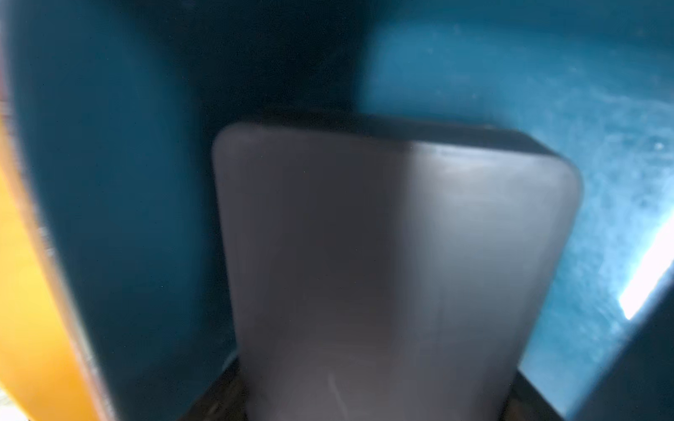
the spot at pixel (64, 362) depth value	203 mm
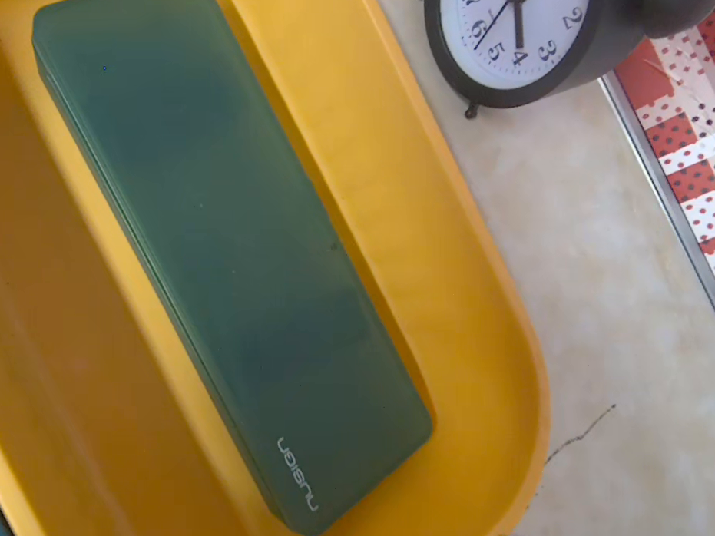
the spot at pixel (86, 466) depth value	164 mm
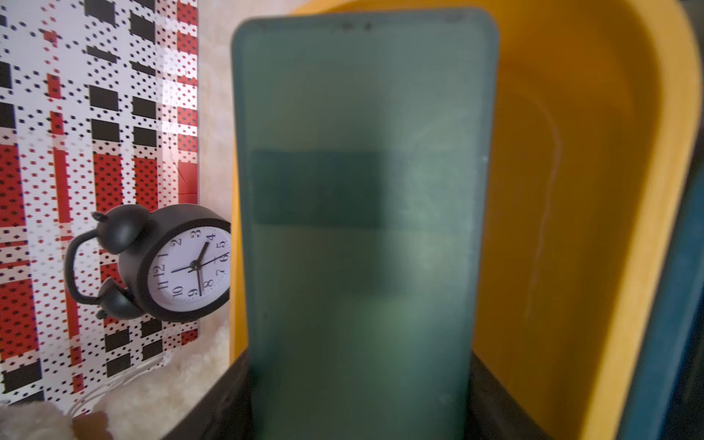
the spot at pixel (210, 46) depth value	257 mm
